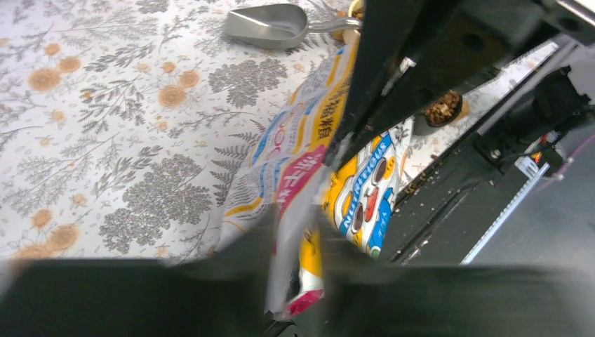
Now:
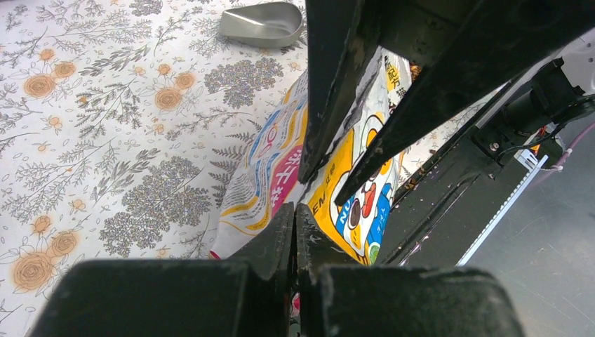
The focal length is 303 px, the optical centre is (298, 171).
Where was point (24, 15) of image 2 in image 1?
[31, 9]
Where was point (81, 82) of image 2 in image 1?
[86, 77]
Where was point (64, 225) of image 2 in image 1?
[64, 219]
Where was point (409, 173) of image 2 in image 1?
[410, 178]
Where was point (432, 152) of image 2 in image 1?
[433, 157]
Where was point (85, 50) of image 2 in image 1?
[90, 46]
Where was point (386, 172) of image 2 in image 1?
[389, 176]
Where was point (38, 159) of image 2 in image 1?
[40, 153]
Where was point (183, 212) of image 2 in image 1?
[183, 210]
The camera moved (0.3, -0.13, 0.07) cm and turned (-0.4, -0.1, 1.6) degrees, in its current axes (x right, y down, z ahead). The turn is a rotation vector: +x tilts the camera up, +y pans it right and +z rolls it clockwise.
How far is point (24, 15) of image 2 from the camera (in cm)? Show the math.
Same point in image 1: (31, 9)
Lens distortion: small
Corrected for the turn = (31, 9) rotated by (0.4, 0.1, -1.6) degrees = (27, 14)
Disparity in x = 27 - 24 = 3 px, too small to triangulate
Estimated depth ≈ 47.6 cm
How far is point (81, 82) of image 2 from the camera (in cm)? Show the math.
Same point in image 1: (86, 77)
Lens distortion: small
Corrected for the turn = (86, 77) rotated by (0.4, 0.1, -1.6) degrees = (84, 81)
Disparity in x = 84 - 81 = 3 px, too small to triangulate
Estimated depth ≈ 45.2 cm
